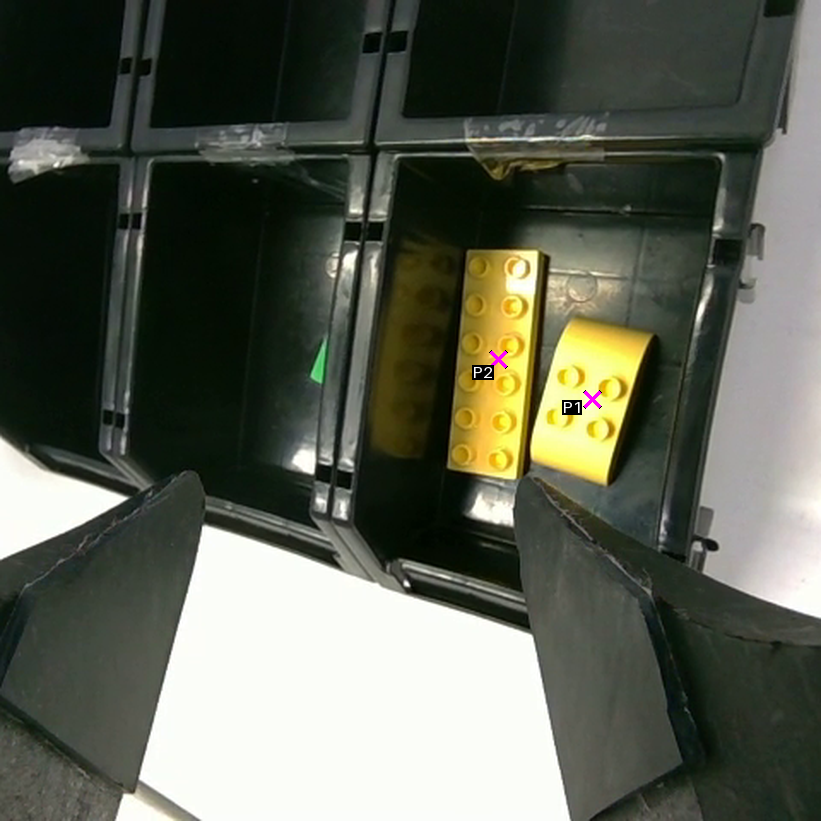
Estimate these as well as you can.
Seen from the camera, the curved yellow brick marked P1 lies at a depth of 25.3 centimeters.
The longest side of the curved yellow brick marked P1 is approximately 6.0 centimeters.
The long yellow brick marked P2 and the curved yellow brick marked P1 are 4.6 centimeters apart.
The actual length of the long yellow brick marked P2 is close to 9.6 centimeters.
